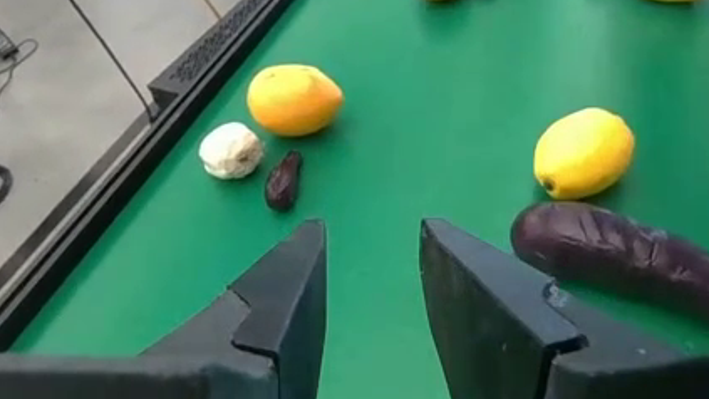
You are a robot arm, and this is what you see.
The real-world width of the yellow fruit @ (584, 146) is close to 6 cm.
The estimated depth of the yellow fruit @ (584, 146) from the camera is 33 cm.
